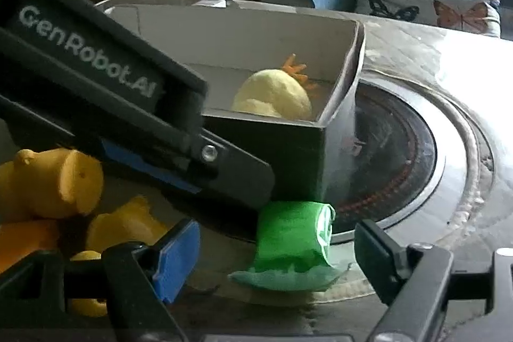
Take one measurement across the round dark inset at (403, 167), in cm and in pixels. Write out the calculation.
Actual size ≈ 6.0 cm
Edges: (353, 158), (431, 173)
Size in pixels = √((431 − 353)² + (173 − 158)²) = 79 px
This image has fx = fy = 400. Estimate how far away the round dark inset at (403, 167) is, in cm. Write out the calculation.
Distance = focal length × actual size / size in pixels = 400 × 6.0 / 79 = 30.4 cm
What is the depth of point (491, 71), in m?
0.42
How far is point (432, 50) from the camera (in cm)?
47.1
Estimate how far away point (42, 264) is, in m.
0.08
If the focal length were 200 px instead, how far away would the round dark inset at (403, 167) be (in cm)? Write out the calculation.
Distance = focal length × actual size / size in pixels = 200 × 6.0 / 79 = 15.2 cm
